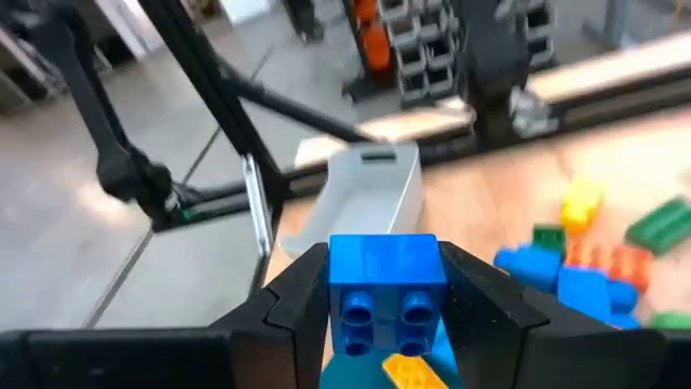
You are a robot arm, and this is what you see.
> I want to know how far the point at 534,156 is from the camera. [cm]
about 48.8 cm
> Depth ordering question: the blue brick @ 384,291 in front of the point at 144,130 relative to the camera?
yes
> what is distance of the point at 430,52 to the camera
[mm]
about 2011 mm
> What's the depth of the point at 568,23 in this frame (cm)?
about 251.6 cm
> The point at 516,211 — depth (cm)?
about 43.0 cm
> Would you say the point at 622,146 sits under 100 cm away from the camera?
yes
